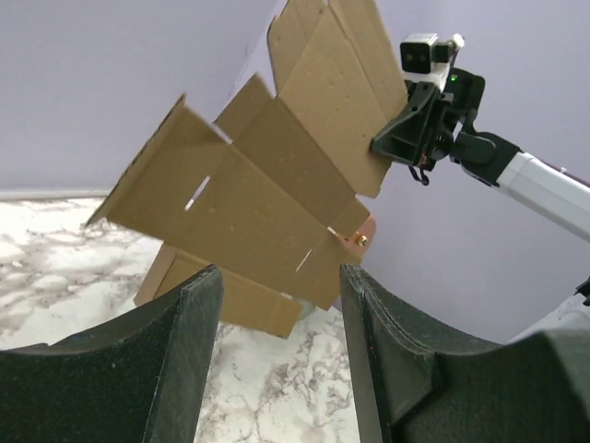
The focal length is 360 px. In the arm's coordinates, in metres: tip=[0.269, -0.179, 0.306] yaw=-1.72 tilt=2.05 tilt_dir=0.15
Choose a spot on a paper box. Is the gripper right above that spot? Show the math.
Paper box: pixel (249, 193)
Spot straight below the gripper: below the image
Error right in the image ~ -0.027 m
Error up in the image ~ 0.157 m
Image right, in the arm's axes = (cos(yaw), sin(yaw)) = (cos(-1.72), sin(-1.72)) = (-0.149, -0.989)
Image up, in the arm's axes = (-sin(yaw), cos(yaw)) = (0.989, -0.149)
Move = error right * image right + error up * image up = -0.027 * (-0.149, -0.989) + 0.157 * (0.989, -0.149) = (0.159, 0.003) m
New position = tip + move = (0.269, -0.179) + (0.159, 0.003) = (0.428, -0.176) m
Length of the move = sqrt(0.159**2 + 0.003**2) = 0.159 m
Lined up (within 0.02 m)? 0.159 >= 0.02, so no
